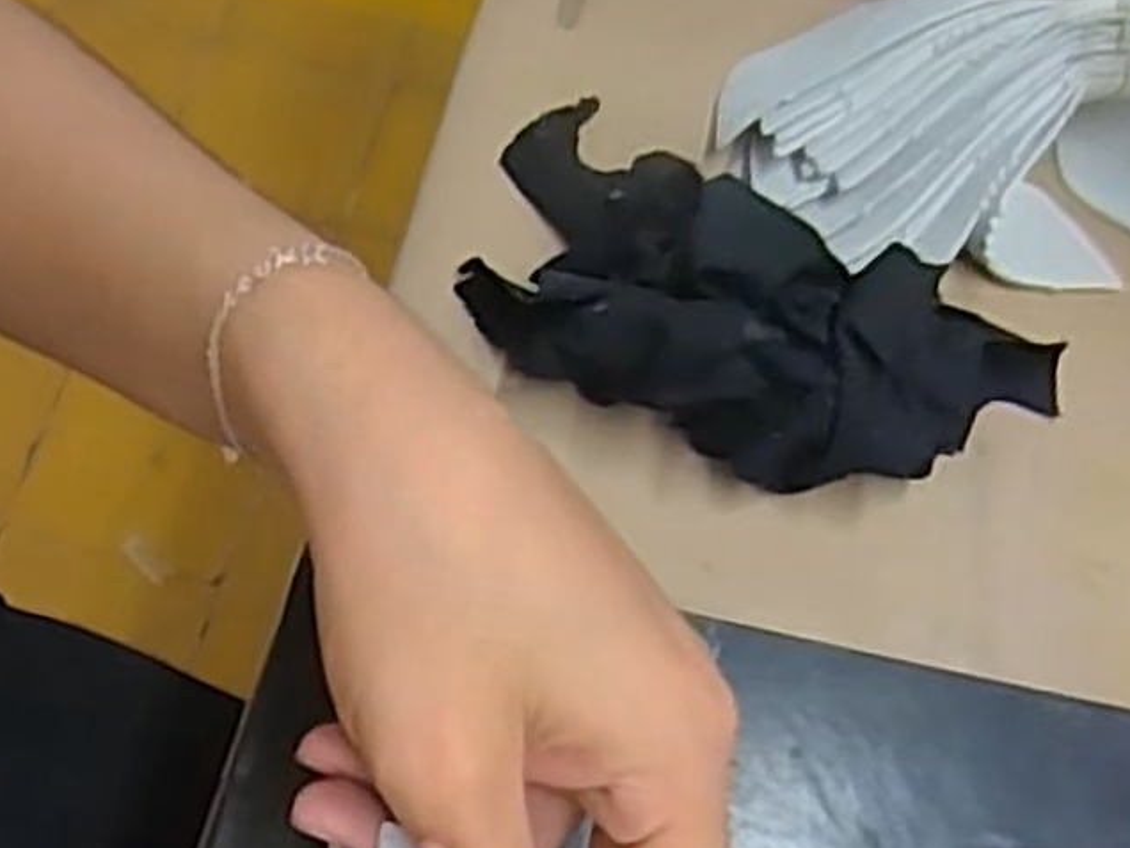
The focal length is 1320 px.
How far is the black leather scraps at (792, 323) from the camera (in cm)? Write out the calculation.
Edge pixels: (503, 146), (1058, 416)
Real size ≈ 17.4 cm
Size in pixels = sqrt((1058 - 503)^2 + (416 - 146)^2) = 617 px
Depth = focal length * real size / size in pixels = 1320 * 17.4 / 617 = 37.2 cm
